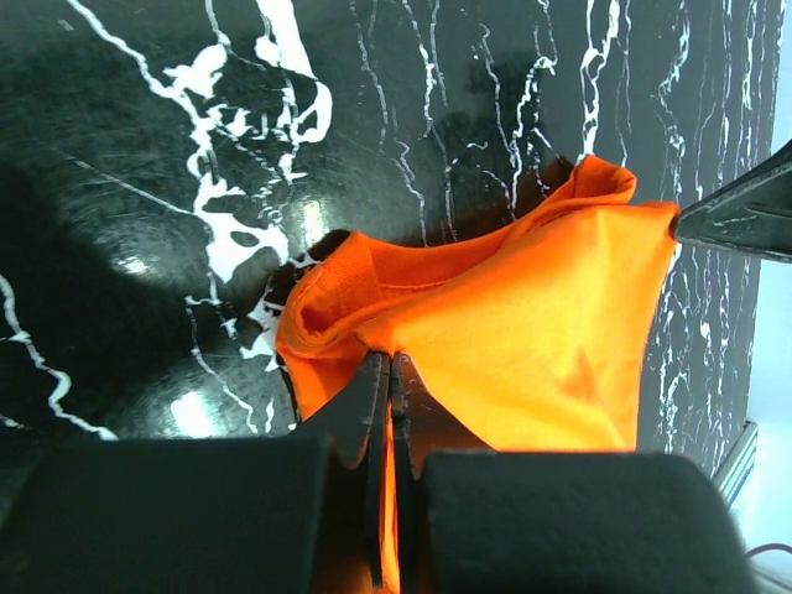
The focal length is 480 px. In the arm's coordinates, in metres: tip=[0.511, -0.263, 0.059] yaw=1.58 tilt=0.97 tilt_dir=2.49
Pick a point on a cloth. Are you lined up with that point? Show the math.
Cloth: pixel (521, 322)
Spot straight below the gripper: (357, 352)
Error right in the picture: about 0.064 m
Error up in the picture: about 0.005 m
Picture right, in the arm's axes = (cos(yaw), sin(yaw)) = (cos(1.58), sin(1.58)) = (-0.009, 1.000)
Picture up, in the arm's axes = (-sin(yaw), cos(yaw)) = (-1.000, -0.009)
Move = error right * picture right + error up * picture up = 0.064 * (-0.009, 1.000) + 0.005 * (-1.000, -0.009) = (-0.006, 0.064) m
New position = tip + move = (0.511, -0.263) + (-0.006, 0.064) = (0.505, -0.199) m
Distance to move = sqrt((-0.006)^2 + 0.064^2) = 0.064 m
Lined up (within 0.02 m)? 0.064 >= 0.02, so no
